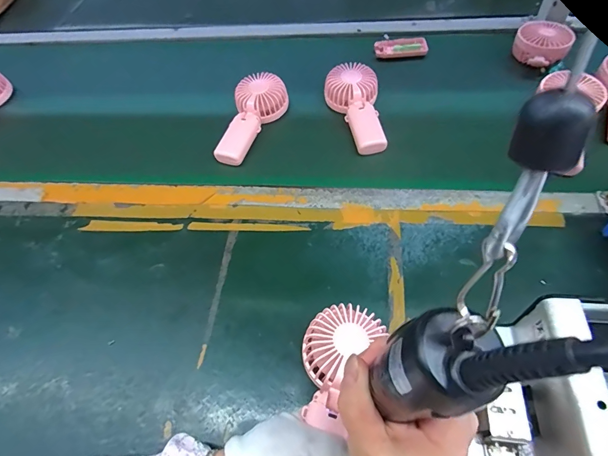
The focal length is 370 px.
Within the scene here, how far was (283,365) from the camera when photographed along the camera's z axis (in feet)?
1.278

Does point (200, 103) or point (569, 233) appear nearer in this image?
point (569, 233)

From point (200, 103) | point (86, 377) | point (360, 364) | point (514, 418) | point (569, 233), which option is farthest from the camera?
point (200, 103)

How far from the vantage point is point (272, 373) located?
388 mm

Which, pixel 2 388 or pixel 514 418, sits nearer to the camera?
pixel 514 418

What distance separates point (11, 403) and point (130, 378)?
0.130m

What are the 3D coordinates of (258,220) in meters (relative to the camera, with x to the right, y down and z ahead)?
(-0.063, -0.010, 0.501)

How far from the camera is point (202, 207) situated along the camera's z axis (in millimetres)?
521

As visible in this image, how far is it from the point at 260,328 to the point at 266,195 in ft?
0.637

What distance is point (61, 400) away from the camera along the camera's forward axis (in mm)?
392

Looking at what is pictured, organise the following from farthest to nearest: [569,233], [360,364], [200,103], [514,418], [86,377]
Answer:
[200,103]
[569,233]
[86,377]
[514,418]
[360,364]

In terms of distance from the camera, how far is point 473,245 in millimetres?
450

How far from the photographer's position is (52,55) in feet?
2.649

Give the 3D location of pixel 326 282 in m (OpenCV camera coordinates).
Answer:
(0.028, 0.066, 0.441)

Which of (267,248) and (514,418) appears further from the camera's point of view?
(267,248)

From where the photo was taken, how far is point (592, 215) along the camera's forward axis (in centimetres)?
45.5

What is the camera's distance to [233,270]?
1.524 feet

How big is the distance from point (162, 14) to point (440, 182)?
0.839 meters

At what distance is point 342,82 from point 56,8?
823 millimetres

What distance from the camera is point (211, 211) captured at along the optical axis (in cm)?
51.6

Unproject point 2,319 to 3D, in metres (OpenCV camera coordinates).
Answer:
(-0.370, 0.112, 0.447)

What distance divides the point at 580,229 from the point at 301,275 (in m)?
0.348

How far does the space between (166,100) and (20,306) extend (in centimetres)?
42.9
